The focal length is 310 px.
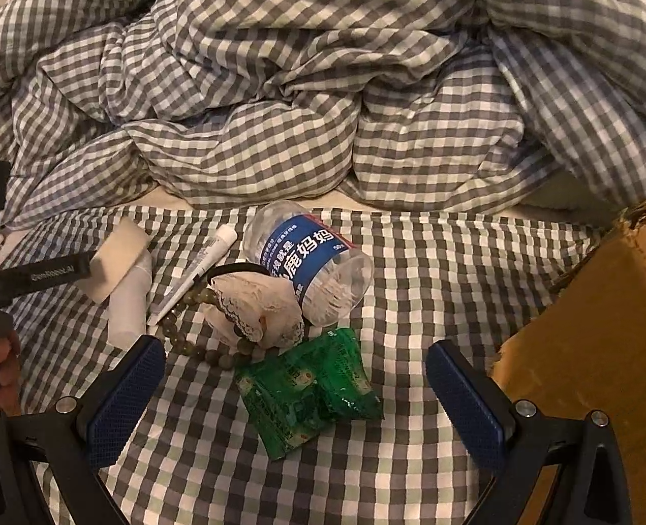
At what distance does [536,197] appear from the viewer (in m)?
0.28

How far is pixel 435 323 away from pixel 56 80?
489mm

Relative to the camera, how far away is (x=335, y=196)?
332 millimetres

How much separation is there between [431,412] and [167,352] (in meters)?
0.19

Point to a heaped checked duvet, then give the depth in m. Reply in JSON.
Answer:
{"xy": [297, 85], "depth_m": 0.253}

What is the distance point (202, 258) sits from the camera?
0.25 meters

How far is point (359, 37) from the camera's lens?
0.20m

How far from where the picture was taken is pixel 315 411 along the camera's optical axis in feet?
0.56

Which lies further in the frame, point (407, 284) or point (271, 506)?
point (407, 284)

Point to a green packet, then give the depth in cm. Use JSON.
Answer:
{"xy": [307, 395], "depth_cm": 17.5}

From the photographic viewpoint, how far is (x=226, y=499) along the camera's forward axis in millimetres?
139

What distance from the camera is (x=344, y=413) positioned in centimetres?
17.0

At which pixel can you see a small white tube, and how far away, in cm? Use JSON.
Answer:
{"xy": [195, 268], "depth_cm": 24.6}

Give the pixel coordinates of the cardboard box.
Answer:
(602,365)

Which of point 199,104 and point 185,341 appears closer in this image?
point 185,341

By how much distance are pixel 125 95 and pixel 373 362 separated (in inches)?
15.12

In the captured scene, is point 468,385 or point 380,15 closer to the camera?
point 468,385

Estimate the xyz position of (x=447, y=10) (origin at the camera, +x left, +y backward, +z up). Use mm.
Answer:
(-114, -189, 213)

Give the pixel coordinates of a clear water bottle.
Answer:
(312,263)

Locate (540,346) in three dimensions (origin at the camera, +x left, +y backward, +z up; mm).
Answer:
(-102, -118, -40)

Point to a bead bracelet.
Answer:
[195,344]

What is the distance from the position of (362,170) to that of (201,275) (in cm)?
18.4

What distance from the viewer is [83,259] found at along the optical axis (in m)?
0.18
